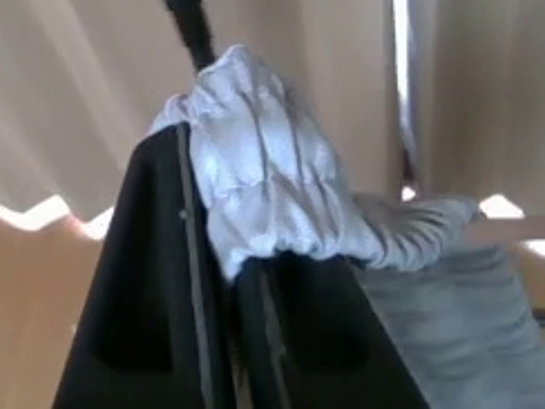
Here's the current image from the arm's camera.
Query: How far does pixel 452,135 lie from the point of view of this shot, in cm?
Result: 110.1 centimeters
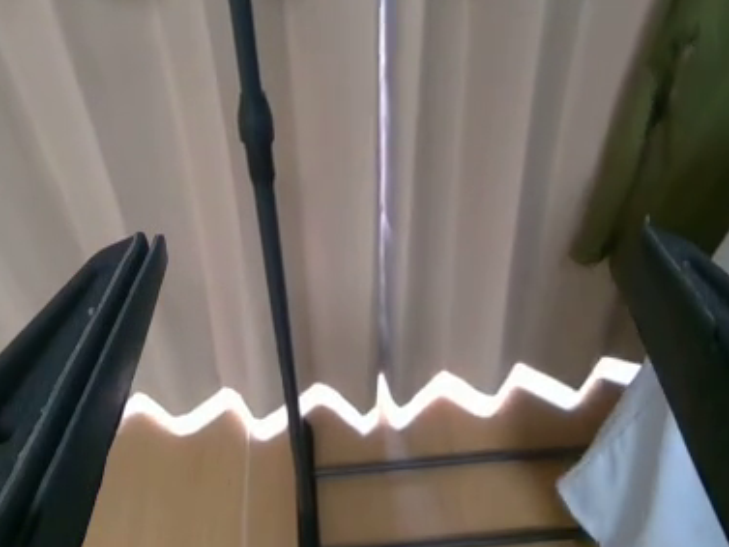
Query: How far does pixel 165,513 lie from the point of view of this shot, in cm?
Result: 120.7 centimeters
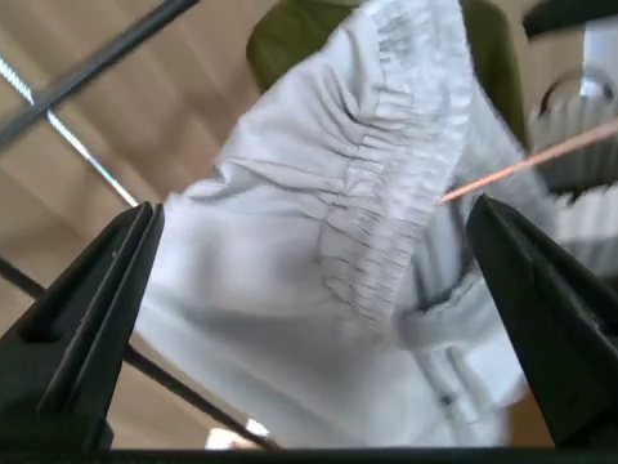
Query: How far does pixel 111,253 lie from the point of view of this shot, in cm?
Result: 11.4 centimeters
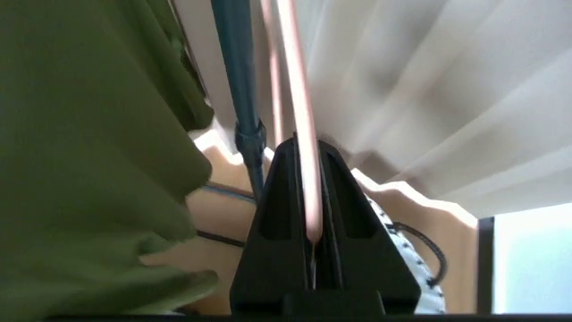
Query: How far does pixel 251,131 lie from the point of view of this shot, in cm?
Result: 26.2 centimeters
